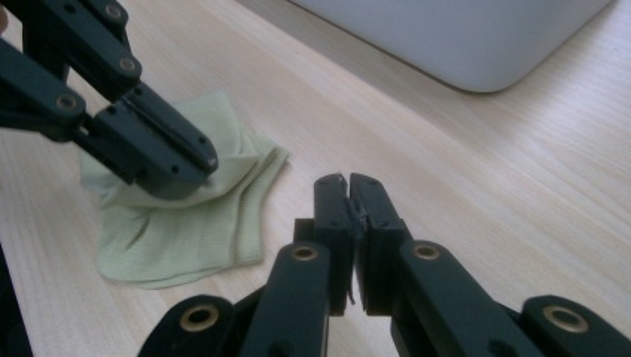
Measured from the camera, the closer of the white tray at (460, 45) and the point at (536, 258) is the point at (536, 258).
